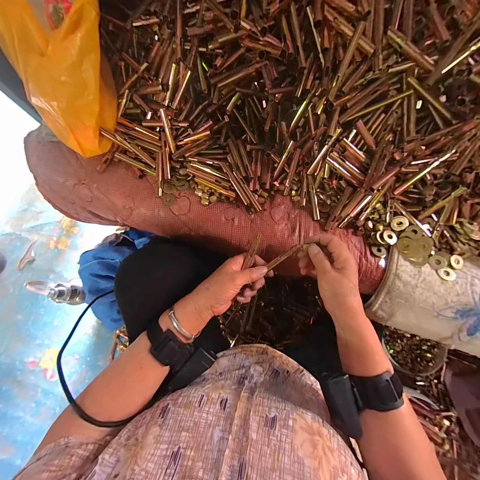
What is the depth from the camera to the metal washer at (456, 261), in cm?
35.5
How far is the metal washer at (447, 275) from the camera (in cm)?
34.8
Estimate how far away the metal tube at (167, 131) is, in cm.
36.6
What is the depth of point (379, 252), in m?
0.36
